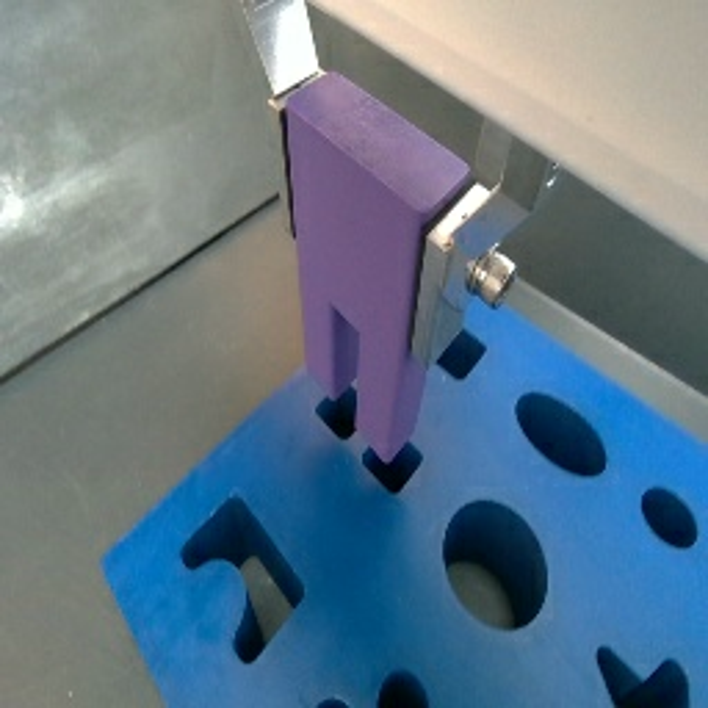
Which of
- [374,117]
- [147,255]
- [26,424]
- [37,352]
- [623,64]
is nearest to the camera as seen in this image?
[623,64]

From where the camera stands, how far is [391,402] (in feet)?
0.507

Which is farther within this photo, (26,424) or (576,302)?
(576,302)

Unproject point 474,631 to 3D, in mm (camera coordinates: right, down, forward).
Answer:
(50, 81, 166)

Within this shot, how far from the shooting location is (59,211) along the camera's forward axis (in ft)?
1.071

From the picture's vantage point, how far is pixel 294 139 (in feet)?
0.423

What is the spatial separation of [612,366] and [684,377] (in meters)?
0.044

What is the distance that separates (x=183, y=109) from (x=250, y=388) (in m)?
0.215

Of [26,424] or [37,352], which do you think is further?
[37,352]

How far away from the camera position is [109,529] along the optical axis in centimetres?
24.4

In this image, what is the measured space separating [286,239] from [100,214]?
0.149m

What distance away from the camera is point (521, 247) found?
34.5 centimetres

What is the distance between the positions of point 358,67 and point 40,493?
1.212 feet

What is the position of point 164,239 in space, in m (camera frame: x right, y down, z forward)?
(-0.153, -0.073, 0.362)

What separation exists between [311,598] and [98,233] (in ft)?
0.933

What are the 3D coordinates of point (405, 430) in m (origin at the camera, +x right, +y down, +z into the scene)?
(0.024, 0.023, 0.174)

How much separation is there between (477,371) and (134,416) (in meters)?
0.220

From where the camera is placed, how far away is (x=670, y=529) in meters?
0.202

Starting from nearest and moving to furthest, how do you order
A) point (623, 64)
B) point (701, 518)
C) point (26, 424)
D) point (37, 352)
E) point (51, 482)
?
point (623, 64) < point (701, 518) < point (51, 482) < point (26, 424) < point (37, 352)

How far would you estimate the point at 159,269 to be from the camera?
1.174 feet

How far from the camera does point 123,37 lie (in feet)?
1.189

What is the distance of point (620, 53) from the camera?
0.061 m

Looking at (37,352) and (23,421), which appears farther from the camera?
(37,352)
